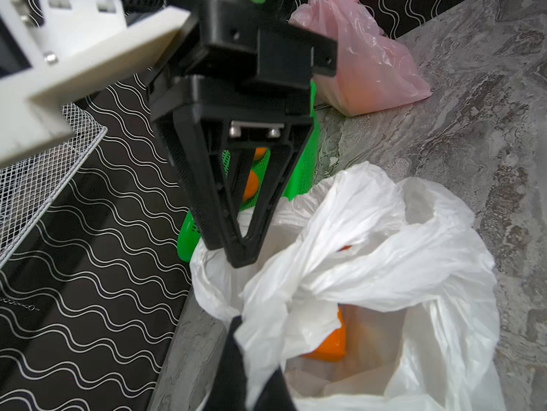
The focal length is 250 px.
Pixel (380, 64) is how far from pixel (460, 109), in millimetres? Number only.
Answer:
129
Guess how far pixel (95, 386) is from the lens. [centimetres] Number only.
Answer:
40.4
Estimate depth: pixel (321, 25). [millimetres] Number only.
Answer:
423
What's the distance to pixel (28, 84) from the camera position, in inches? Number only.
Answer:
2.6
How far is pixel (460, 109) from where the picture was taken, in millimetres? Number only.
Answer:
374
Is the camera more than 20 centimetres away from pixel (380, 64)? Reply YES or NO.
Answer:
YES
